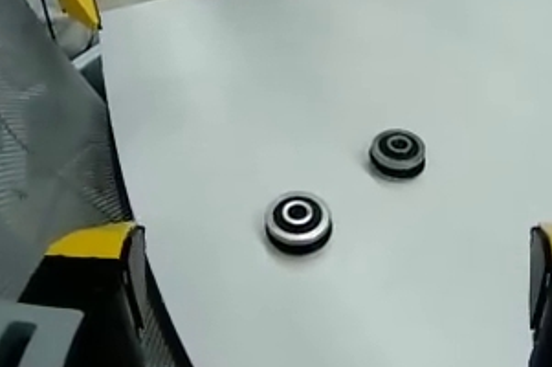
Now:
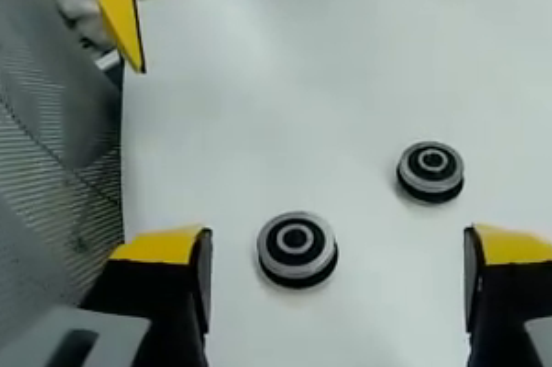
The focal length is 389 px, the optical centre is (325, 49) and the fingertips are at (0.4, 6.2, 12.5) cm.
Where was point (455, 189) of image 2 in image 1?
[419, 167]
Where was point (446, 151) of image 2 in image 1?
[410, 136]
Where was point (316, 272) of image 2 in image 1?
[316, 240]
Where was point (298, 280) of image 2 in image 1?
[301, 247]
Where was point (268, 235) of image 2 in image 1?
[275, 210]
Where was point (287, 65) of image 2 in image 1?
[250, 67]
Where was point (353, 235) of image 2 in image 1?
[339, 210]
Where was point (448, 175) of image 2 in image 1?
[412, 155]
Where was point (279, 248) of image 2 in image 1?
[285, 220]
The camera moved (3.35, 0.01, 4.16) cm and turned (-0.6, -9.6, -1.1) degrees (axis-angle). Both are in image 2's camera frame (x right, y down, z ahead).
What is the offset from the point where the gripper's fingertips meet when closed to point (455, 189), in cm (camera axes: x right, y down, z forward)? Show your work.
Same point in image 1: (419, 167)
Lens distortion: too large to triangulate
Depth ≈ 22.0 cm
Right of the camera ≈ 8.0 cm
Down from the camera ≈ 8.7 cm
Offset = (right, down, depth) - fingertips = (8.0, 8.7, 22.0) - (0.4, 6.2, 12.5) = (7.6, 2.5, 9.5) cm
Is that point where the fingertips would close? no
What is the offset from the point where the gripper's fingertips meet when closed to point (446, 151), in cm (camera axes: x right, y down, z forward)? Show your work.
Same point in image 1: (410, 136)
Lens distortion: too large to triangulate
Depth ≈ 23.8 cm
Right of the camera ≈ 7.8 cm
Down from the camera ≈ 6.6 cm
Offset = (right, down, depth) - fingertips = (7.8, 6.6, 23.8) - (0.4, 6.2, 12.5) = (7.4, 0.4, 11.3) cm
Is that point where the fingertips would close? no
